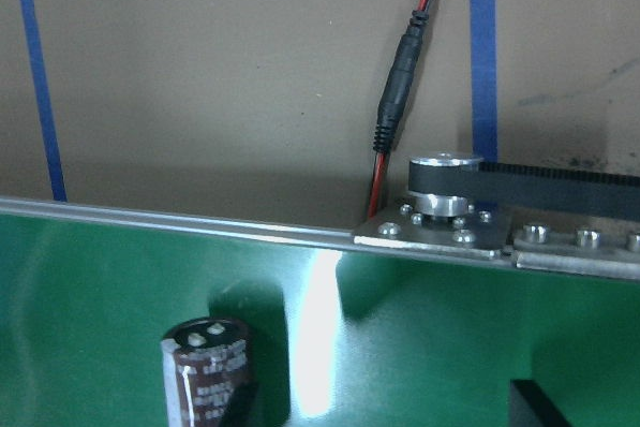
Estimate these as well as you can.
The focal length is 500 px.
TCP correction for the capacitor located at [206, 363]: 59 mm to the left, 9 mm up
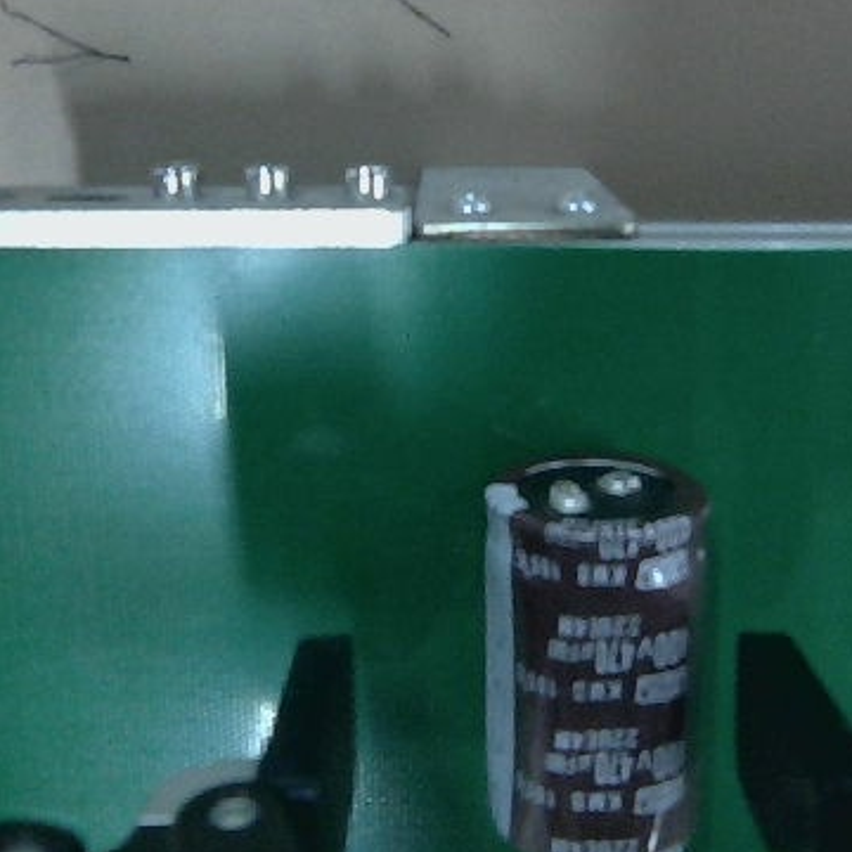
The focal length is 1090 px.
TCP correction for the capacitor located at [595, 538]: 6 mm to the right, 27 mm up
